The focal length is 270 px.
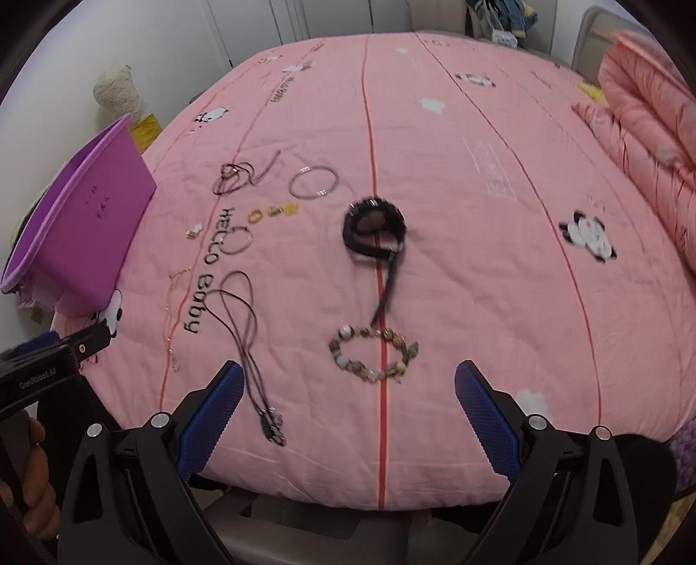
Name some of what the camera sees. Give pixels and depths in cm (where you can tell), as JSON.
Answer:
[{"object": "black watch", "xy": [375, 228], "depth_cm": 29.9}, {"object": "beaded bracelet", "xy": [373, 354]}, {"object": "dark cord necklace", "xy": [245, 330]}]

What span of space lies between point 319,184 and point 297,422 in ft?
0.990

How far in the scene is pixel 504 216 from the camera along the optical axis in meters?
0.292

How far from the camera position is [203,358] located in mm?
254

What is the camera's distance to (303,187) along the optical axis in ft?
1.160

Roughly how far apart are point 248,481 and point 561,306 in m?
0.381

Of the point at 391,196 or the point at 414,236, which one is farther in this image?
the point at 391,196

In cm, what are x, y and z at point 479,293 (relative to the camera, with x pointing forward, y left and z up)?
(25.3, -13.4, 0.4)

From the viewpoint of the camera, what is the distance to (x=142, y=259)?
336 mm

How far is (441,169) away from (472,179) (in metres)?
0.047

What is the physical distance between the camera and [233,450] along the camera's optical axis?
21.1 centimetres

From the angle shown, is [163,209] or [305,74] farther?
[305,74]

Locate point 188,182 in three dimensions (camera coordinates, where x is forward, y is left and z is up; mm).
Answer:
(405, 303, 215)

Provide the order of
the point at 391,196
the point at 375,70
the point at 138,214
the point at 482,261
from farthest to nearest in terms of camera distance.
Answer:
the point at 375,70 → the point at 138,214 → the point at 391,196 → the point at 482,261

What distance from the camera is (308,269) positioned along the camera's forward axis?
0.289 meters

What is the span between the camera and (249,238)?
12.72 inches

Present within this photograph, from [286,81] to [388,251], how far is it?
27.74 inches

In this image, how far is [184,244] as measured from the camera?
1.107ft
